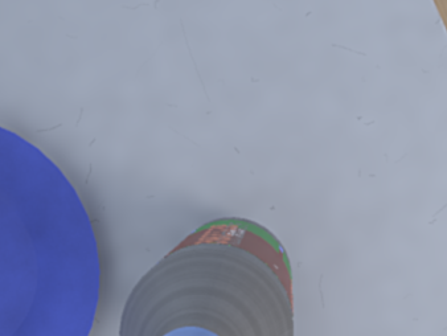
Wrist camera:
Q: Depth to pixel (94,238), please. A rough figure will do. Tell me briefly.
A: Close to 15 inches.
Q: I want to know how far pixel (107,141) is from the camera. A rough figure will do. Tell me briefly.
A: About 16 inches.
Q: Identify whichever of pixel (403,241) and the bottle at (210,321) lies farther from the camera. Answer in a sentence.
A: I'd go with pixel (403,241).
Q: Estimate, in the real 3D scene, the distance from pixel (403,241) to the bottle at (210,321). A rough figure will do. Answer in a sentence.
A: It's about 7 inches.
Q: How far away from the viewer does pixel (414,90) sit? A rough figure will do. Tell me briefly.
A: Around 15 inches.
